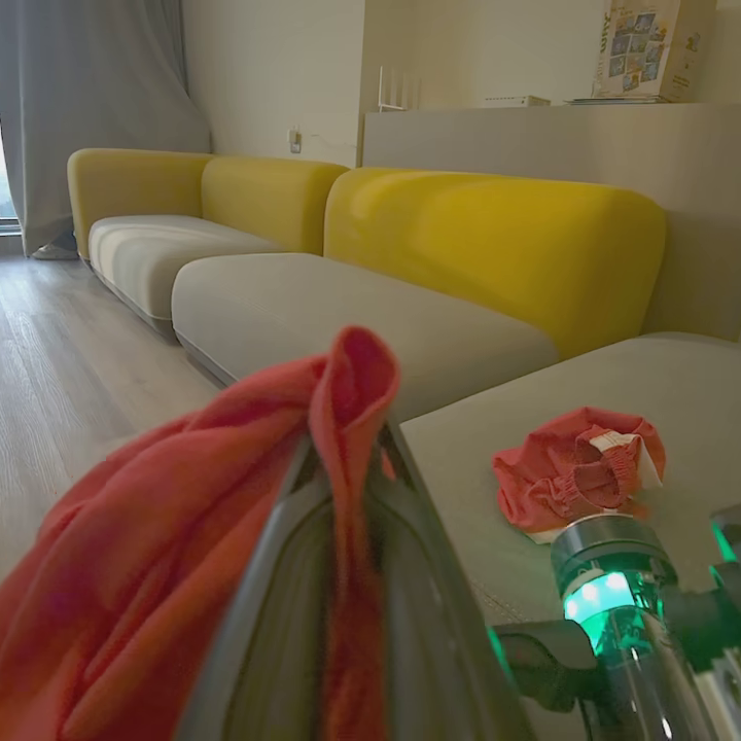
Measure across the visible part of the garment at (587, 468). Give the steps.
True size: about 17.0 cm
Edge pixels: (498, 494), (662, 447)
Size in the image = sqrt((662 - 498)^2 + (494 - 447)^2) = 171 px
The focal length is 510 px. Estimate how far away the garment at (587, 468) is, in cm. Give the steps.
Distance from the camera = focal length * true size / size in the image = 510 * 17.0 / 171 = 50.7 cm
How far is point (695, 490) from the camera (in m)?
0.55
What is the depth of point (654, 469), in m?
0.48
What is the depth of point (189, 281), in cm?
157.7
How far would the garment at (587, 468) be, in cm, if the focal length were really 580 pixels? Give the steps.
Distance from the camera = focal length * true size / size in the image = 580 * 17.0 / 171 = 57.7 cm
